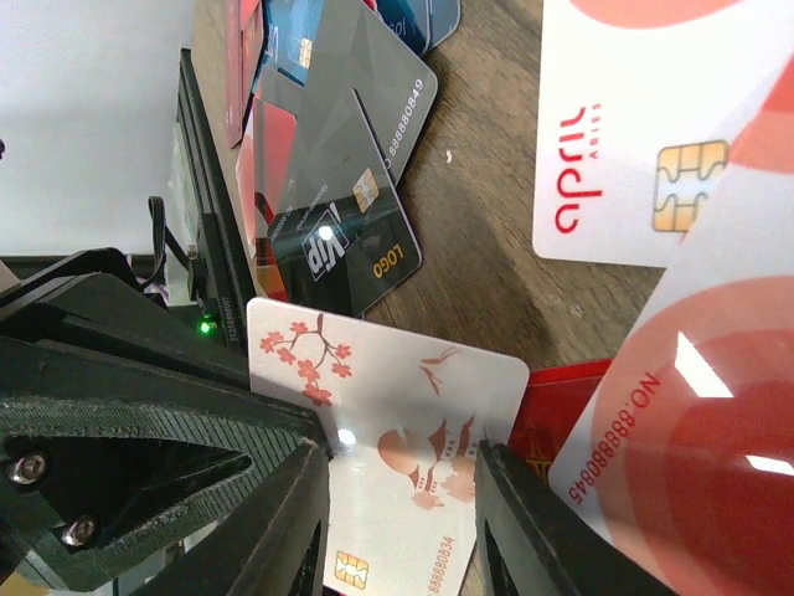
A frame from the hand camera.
- aligned with the black VIP card at (343,241) within 0.02 meters? True or false?
= false
- The distance from the gripper fingertips to the white card at (651,87) is what? Give it in m. Digits only.
= 0.078
- Along the approach vector, what's the offset from the TCP to the black VIP card at (343,241)? Give it in m. Digits only.
= 0.070
